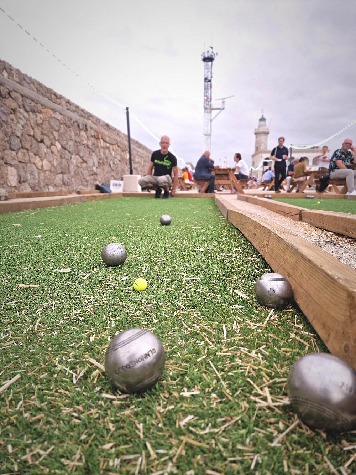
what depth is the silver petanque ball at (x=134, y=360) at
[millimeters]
Its depth is about 349 millimeters.
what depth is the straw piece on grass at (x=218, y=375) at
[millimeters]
Its depth is about 364 millimeters.
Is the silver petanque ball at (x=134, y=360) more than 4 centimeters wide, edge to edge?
Yes.
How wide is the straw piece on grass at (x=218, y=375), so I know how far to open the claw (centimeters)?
That'd be about 0.3 centimeters.
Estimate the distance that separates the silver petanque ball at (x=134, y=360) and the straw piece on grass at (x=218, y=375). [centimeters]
Estimated: 9.8 centimeters.
